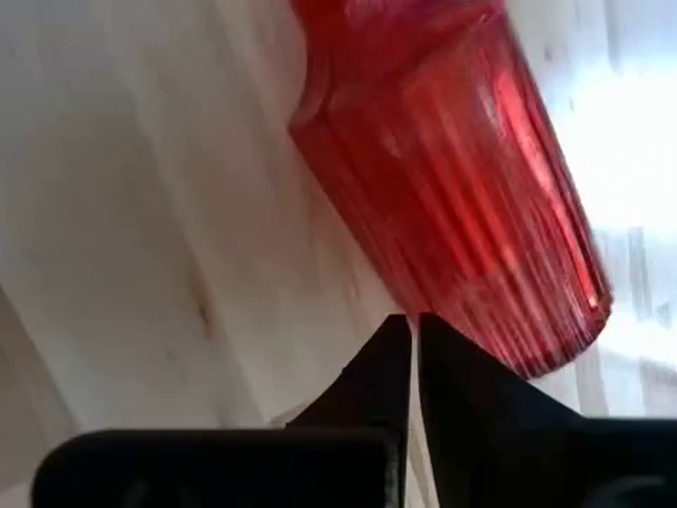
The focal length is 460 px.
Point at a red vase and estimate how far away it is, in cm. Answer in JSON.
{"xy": [422, 129], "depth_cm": 11.3}
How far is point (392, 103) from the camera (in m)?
0.112
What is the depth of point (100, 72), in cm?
11.2
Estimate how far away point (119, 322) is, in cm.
12.2
